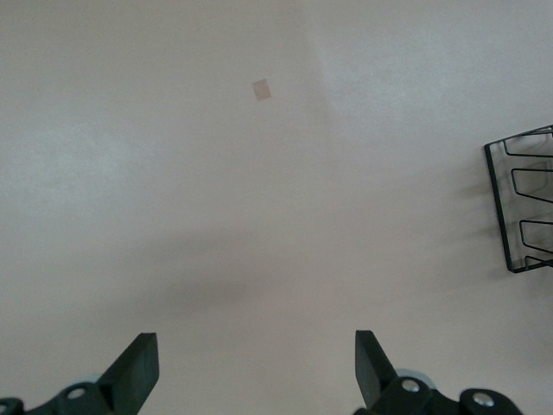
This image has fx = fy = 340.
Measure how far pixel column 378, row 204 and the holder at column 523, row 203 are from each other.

0.240 m.

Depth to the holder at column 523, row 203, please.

0.550 m.

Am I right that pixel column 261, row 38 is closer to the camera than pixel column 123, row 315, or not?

Yes.

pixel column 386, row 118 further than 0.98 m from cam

No.

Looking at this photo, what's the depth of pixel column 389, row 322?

0.589 m.

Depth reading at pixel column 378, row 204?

0.557 m.

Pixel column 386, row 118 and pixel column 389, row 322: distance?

0.348 m.

